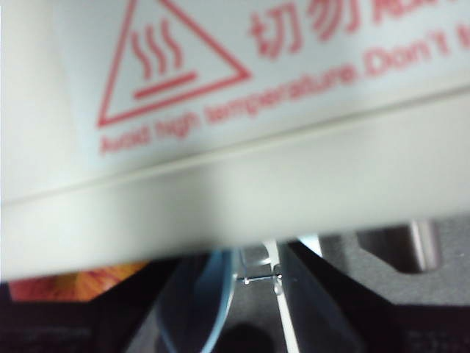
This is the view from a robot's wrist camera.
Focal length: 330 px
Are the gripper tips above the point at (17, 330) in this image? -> Yes.
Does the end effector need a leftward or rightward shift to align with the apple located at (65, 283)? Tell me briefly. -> From what I can see, left.
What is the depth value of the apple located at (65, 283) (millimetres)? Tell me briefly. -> Close to 121 millimetres.
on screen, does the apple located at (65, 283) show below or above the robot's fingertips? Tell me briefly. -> In the image, the apple located at (65, 283) is below the robot's fingertips.
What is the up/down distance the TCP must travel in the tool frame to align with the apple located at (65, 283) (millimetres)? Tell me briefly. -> 8 millimetres down in the tool frame.
